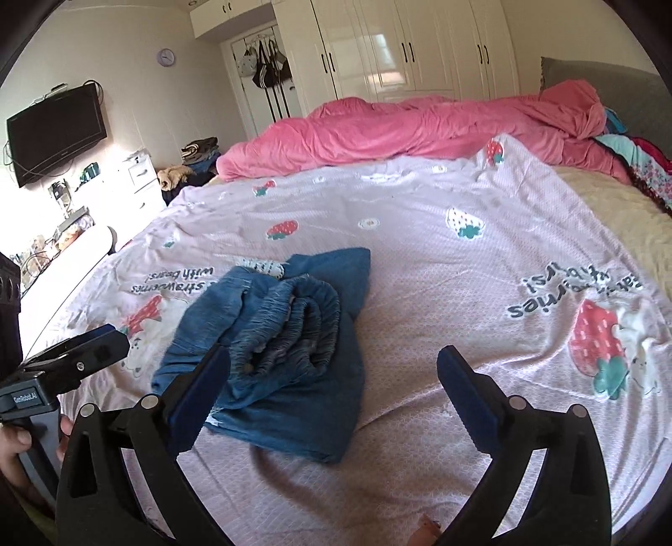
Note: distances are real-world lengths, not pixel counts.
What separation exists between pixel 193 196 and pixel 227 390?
798 mm

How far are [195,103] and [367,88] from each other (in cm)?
178.2

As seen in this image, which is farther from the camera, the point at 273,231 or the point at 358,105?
the point at 358,105

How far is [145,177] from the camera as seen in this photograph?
1239mm

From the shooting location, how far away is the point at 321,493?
0.409 ft

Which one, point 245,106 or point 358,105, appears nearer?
point 358,105

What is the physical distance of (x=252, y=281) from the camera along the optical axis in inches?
9.92

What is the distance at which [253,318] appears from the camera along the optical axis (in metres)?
0.206

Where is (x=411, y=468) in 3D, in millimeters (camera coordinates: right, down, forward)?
(50, 125, 127)

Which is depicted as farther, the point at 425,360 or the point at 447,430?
the point at 425,360

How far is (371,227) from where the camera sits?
388 millimetres

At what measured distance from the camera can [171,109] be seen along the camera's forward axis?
1.666 metres

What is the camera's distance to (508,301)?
0.222 meters

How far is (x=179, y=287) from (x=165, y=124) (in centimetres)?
224.0

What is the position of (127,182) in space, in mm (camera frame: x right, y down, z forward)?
(-1255, -573, 1112)

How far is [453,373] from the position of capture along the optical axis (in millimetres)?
90

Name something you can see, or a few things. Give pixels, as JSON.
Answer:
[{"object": "TV", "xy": [55, 135]}]

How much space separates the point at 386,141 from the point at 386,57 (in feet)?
6.749
